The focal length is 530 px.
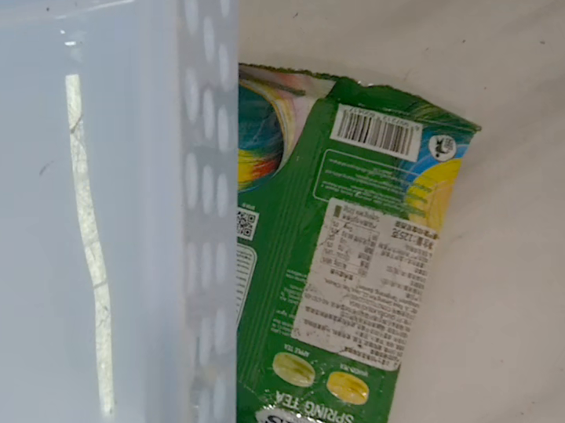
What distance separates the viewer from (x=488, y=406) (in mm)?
250

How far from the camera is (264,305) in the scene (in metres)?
0.23

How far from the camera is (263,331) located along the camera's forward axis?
0.757 feet

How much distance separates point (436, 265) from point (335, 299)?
0.05 m

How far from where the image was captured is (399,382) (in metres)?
0.25

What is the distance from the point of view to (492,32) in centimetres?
26.8

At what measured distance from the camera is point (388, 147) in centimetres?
23.9

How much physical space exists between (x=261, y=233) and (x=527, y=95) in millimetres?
132

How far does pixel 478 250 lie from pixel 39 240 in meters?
0.19

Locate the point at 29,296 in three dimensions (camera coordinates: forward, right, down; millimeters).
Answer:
(137, -71, 22)

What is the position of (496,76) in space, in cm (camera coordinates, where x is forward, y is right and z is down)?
(26.5, 9.1, -5.6)

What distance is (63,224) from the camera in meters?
0.14

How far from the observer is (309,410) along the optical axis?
0.23m

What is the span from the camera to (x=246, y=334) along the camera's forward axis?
23.0cm

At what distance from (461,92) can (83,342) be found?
0.661 feet

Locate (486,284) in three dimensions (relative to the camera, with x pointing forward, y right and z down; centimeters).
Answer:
(25.6, 8.6, 3.1)

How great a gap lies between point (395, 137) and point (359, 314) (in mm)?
72

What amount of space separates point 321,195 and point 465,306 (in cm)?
8.0
